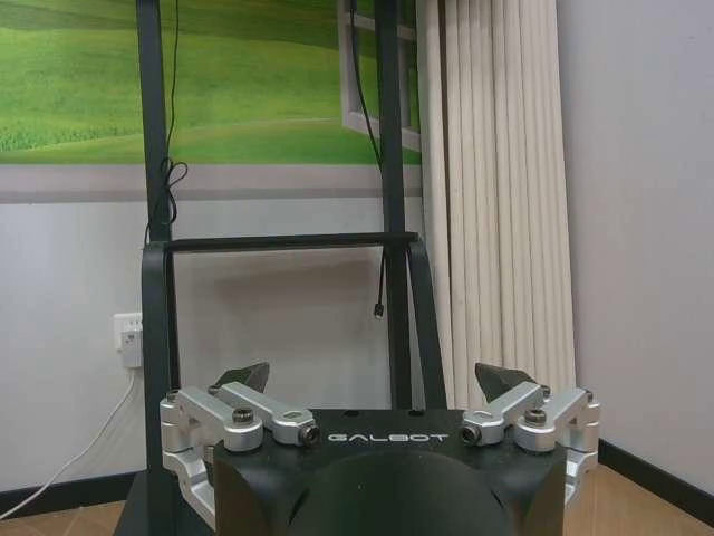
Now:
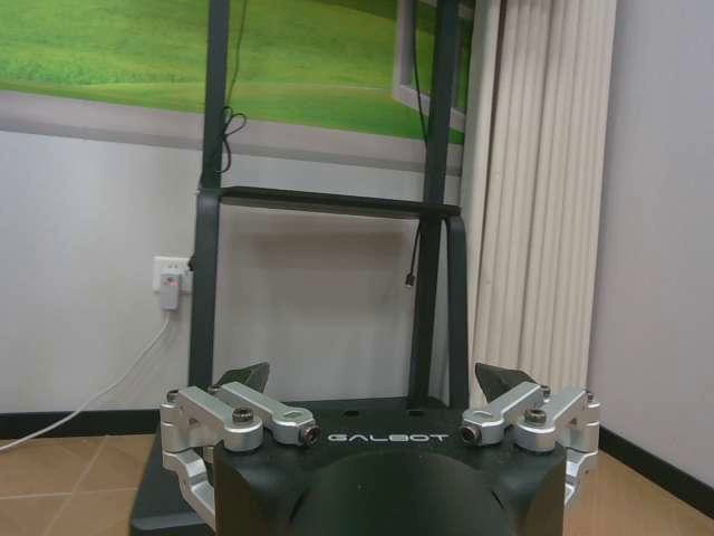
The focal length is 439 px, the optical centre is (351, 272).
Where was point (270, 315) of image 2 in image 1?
[241, 360]
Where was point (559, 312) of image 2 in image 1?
[539, 324]
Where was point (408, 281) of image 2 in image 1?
[377, 312]
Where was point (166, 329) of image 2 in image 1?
[133, 389]
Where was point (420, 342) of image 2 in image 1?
[397, 372]
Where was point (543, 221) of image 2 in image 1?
[510, 233]
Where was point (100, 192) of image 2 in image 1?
[51, 255]
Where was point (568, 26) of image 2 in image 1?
[510, 36]
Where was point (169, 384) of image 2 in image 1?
[139, 447]
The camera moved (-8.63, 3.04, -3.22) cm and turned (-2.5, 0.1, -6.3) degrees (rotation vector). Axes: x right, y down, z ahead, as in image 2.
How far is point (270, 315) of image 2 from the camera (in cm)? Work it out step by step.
In image 1: (241, 360)
Lens distortion: small
With the camera's turn undone = (241, 360) rotated by (2.5, -0.1, 6.3) degrees = (233, 328)
Disparity in x = 233 - 270 = -37 px
Pixels from centre = 233 - 351 = -118 px
Depth = (focal length · move right - pixels from centre · move ahead) / disparity = (439 · (-8.63) - (-118) · (-3.22)) / (-37) = (-3788.57 - 379.96) / (-37) = -4168.53 / (-37) = 112.7 cm
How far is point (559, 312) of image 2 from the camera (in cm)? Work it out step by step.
In image 1: (539, 324)
Lens distortion: small
With the camera's turn undone = (539, 324) rotated by (2.5, -0.1, 6.3) degrees = (531, 325)
Disparity in x = 531 - 559 = -28 px
Pixels from centre = 531 - 351 = 180 px
Depth = (focal length · move right - pixels from centre · move ahead) / disparity = (439 · (-8.63) - 180 · (-3.22)) / (-28) = (-3788.57 - (-579.6)) / (-28) = -3208.97 / (-28) = 114.6 cm
